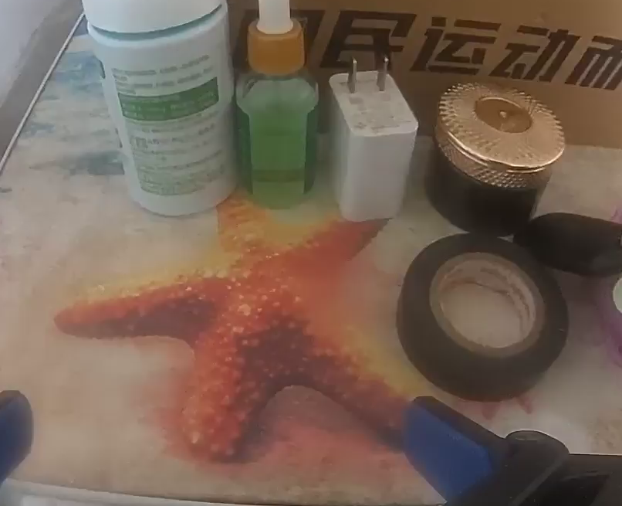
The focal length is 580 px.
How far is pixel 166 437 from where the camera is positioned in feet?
0.594

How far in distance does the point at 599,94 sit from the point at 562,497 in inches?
9.33

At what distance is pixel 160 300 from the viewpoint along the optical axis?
8.51 inches

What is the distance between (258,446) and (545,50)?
20.7 centimetres

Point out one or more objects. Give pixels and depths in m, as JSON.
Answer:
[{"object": "gold lid", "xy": [495, 157], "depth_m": 0.212}]

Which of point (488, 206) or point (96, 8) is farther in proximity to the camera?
point (488, 206)

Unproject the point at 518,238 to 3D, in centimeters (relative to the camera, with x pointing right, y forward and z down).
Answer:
(9.0, 23.9, -0.6)

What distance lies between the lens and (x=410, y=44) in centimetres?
23.9

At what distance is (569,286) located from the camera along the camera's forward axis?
22.7cm

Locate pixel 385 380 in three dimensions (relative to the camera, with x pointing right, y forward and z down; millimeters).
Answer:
(27, 199, 44)

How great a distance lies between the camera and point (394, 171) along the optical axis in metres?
0.226

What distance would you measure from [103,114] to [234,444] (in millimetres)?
194

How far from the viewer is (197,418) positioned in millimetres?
187

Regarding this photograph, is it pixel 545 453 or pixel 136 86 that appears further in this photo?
pixel 136 86

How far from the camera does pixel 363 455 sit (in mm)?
181

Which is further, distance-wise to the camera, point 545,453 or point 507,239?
point 507,239

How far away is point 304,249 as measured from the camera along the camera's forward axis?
0.234m

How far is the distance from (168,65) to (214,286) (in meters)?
0.086
